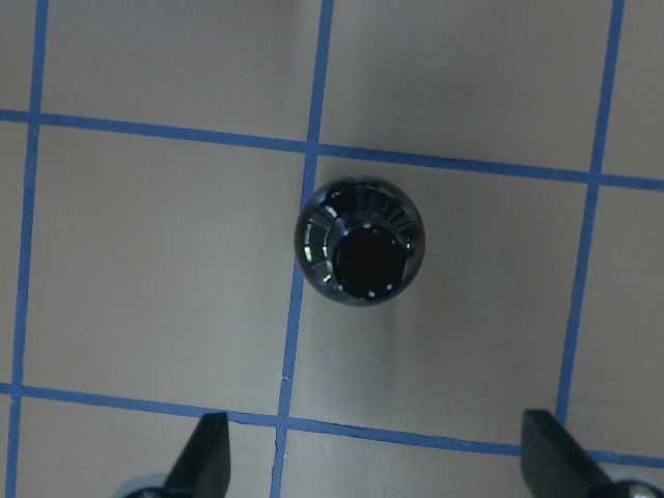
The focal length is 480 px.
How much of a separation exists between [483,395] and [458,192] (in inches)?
7.03

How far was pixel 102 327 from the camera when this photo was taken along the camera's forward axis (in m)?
0.418

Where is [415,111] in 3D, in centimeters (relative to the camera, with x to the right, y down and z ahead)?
(6.6, -11.5, 40.3)

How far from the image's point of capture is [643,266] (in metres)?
0.410

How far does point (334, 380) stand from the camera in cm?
41.9

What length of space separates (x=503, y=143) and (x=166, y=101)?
28.7 centimetres

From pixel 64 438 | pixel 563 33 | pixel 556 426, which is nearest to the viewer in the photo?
pixel 556 426

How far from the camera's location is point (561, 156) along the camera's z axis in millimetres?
404

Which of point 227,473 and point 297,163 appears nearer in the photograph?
point 227,473

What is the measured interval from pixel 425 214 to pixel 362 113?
0.330 feet

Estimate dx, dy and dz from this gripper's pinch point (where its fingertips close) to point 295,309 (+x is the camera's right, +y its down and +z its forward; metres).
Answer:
(-0.048, -0.005, 0.255)

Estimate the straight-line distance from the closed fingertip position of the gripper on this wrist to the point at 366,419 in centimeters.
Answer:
27.7

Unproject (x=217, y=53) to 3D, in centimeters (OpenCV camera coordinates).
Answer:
(-10.0, -16.3, 40.2)

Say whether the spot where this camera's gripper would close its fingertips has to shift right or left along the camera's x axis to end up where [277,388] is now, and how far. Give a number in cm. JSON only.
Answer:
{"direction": "left", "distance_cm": 6.4}

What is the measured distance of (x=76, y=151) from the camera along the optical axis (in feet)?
1.341

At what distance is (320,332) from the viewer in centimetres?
41.7

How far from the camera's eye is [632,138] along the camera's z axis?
40.3 centimetres

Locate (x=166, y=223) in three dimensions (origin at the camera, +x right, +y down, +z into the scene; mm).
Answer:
(-146, -21, 412)

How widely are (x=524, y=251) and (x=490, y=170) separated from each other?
0.075 metres

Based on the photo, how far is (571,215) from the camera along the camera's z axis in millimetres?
408

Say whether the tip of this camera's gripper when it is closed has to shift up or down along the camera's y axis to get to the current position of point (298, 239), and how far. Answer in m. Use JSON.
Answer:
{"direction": "up", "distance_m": 0.063}

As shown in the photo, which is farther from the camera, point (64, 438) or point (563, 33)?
point (64, 438)

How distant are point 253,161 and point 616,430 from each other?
393 mm

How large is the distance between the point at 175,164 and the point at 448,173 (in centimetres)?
23.2

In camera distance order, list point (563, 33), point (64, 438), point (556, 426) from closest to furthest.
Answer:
1. point (556, 426)
2. point (563, 33)
3. point (64, 438)

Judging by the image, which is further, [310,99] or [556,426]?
[310,99]

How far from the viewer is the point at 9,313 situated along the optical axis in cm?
41.9
